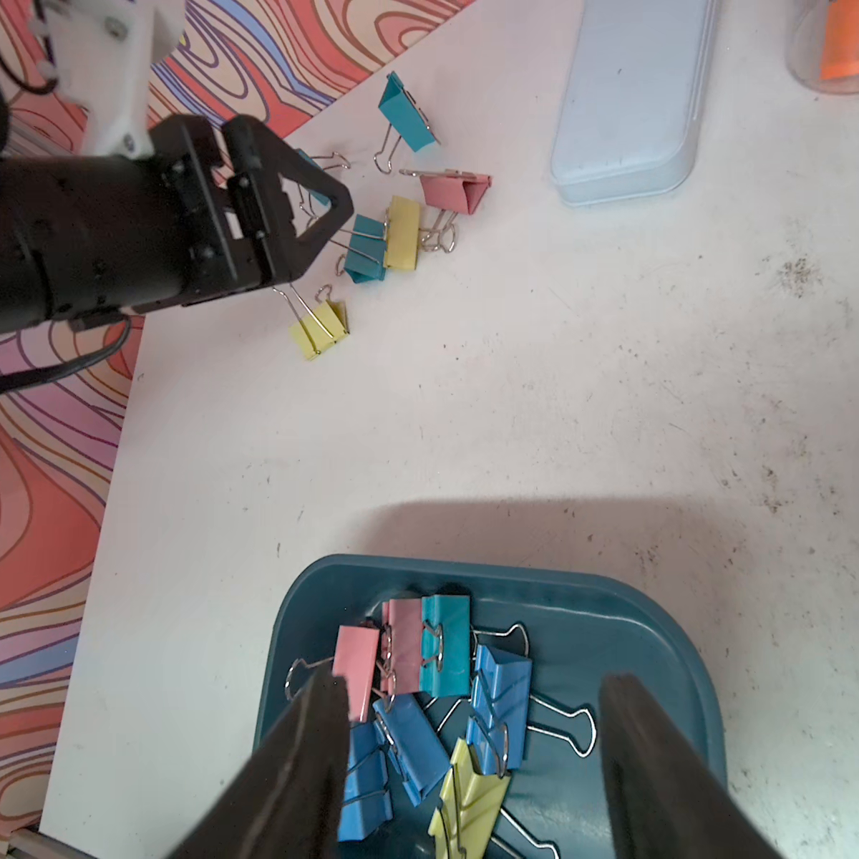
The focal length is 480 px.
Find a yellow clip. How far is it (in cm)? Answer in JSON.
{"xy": [459, 830], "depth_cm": 25.2}
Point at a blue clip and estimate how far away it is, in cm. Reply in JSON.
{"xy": [421, 764], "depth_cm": 27.9}
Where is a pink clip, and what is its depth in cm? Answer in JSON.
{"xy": [402, 621], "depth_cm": 29.7}
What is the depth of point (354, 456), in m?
0.39
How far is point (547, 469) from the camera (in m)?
0.30
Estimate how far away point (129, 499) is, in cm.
56.4
